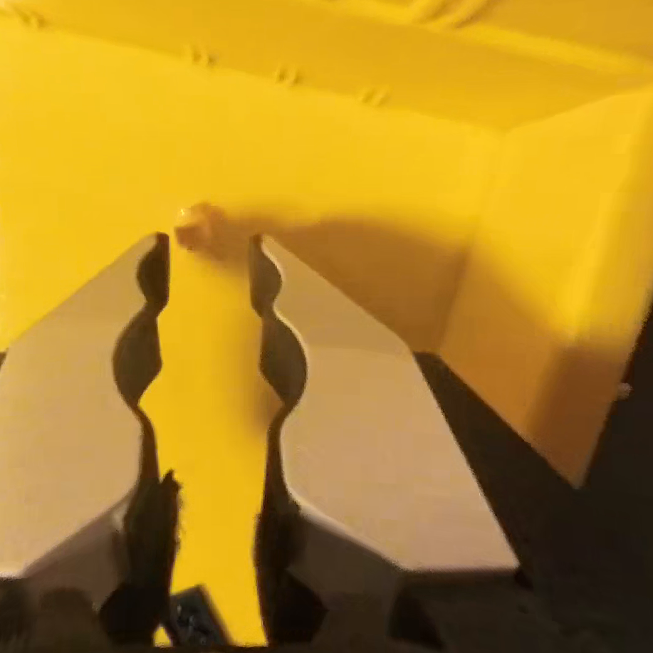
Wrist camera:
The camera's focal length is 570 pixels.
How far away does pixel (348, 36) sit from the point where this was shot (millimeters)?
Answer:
113 millimeters
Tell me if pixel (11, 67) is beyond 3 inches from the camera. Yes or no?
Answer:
yes
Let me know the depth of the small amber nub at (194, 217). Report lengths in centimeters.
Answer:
14.5 centimeters
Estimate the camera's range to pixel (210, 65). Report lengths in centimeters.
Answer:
14.3 centimeters
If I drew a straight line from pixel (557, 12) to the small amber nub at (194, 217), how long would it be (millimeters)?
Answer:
88 millimeters
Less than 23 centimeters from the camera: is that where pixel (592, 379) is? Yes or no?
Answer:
yes
